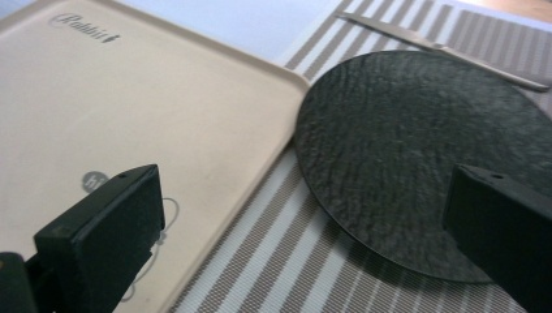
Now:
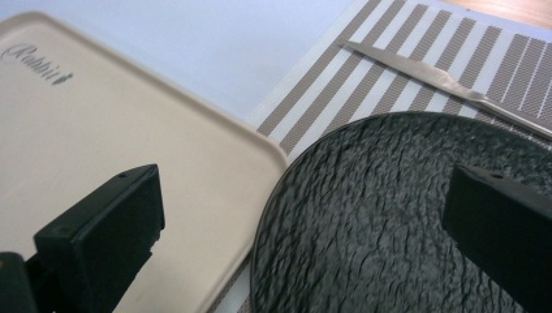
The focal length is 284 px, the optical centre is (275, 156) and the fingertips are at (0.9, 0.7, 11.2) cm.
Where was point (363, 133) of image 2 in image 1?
[364, 64]
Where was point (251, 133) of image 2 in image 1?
[281, 68]
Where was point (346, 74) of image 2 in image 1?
[344, 34]
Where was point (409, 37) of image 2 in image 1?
[388, 10]
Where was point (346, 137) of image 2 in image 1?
[352, 66]
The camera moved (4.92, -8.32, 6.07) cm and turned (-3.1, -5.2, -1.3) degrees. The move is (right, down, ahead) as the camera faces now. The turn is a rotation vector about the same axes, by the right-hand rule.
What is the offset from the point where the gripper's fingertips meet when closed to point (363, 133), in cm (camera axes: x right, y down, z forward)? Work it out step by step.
Match in image 1: (364, 64)
Lens distortion: small
Without the rotation = (364, 64) rotated by (3.1, 5.2, 1.3) degrees = (398, 46)
Disparity in y = 46 − 133 = -87 px
Pixels from centre = 46 − 156 = -110 px
Depth = (focal length × move down − pixels from centre × move ahead) / disparity = (284 × (-8.32) − (-110) × 6.07) / (-87) = (-2362.88 − (-667.7)) / (-87) = -1695.18 / (-87) = 19.5 cm
Right of the camera = (x − centre x) × depth / focal length = (363 − 275) × 19.5 / 284 = 6.0 cm
Down from the camera = (y − centre y) × depth / focal length = (133 − 156) × 19.5 / 284 = -1.6 cm
Offset = (right, down, depth) − fingertips = (6.0, -1.6, 19.5) − (0.9, 0.7, 11.2) = (5.1, -2.3, 8.3) cm
Between the fingers? no
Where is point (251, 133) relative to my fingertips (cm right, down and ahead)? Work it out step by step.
Match in image 1: (281, 68)
Lens distortion: small
Without the rotation = (281, 68) rotated by (3.1, 5.2, 1.3) degrees = (309, 51)
Disparity in y = 51 − 133 = -82 px
Pixels from centre = 51 − 156 = -105 px
Depth = (focal length × move down − pixels from centre × move ahead) / disparity = (284 × (-8.32) − (-105) × 6.07) / (-82) = (-2362.88 − (-637.35)) / (-82) = -1725.53 / (-82) = 21.0 cm
Right of the camera = (x − centre x) × depth / focal length = (251 − 275) × 21.0 / 284 = -1.8 cm
Down from the camera = (y − centre y) × depth / focal length = (133 − 156) × 21.0 / 284 = -1.7 cm
Offset = (right, down, depth) − fingertips = (-1.8, -1.7, 21.0) − (0.9, 0.7, 11.2) = (-2.7, -2.4, 9.8) cm
Between the fingers? no
